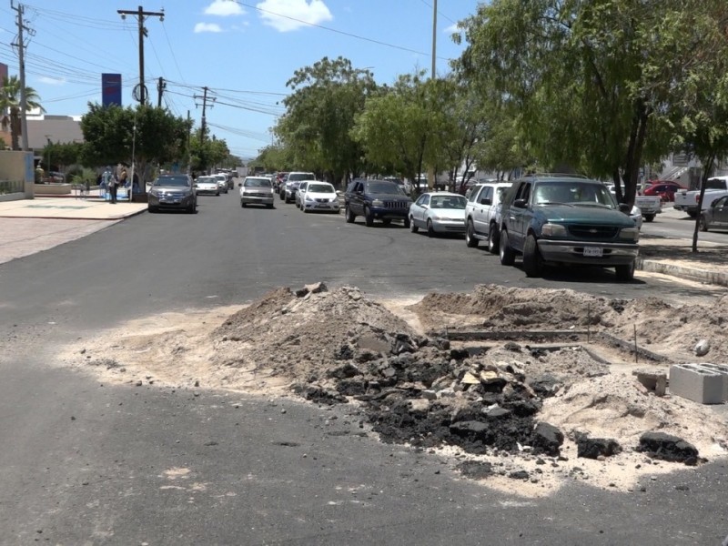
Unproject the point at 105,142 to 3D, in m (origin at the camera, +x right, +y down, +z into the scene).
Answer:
(-13.93, -7.02, 47.69)

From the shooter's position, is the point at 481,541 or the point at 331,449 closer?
the point at 481,541

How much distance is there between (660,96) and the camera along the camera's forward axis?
1750 cm

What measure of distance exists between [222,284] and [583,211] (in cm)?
667

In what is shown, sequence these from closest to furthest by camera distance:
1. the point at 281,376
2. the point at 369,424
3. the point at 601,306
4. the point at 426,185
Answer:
1. the point at 369,424
2. the point at 281,376
3. the point at 601,306
4. the point at 426,185

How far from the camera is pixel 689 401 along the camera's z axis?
23.1 feet

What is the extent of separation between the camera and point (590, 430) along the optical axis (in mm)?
6219

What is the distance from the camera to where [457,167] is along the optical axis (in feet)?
147

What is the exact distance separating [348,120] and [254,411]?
51157 millimetres

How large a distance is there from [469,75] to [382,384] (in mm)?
17202

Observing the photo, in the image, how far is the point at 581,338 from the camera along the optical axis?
9.98m

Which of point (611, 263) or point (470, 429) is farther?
point (611, 263)

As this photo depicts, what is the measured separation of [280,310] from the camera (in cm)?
958

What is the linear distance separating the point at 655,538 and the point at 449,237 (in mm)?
23728

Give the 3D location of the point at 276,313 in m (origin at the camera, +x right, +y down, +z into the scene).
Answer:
(-0.94, 0.44, 9.53)

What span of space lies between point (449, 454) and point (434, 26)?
37.2 m

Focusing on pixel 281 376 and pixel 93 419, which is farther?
pixel 281 376

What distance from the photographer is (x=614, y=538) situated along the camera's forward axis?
4.47 meters

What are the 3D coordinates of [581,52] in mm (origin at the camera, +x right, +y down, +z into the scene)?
(5103, -5188, 20844)

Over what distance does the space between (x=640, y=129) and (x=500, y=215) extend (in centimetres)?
486

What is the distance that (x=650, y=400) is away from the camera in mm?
6520

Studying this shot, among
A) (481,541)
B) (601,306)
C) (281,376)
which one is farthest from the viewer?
(601,306)

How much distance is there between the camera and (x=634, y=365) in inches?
338
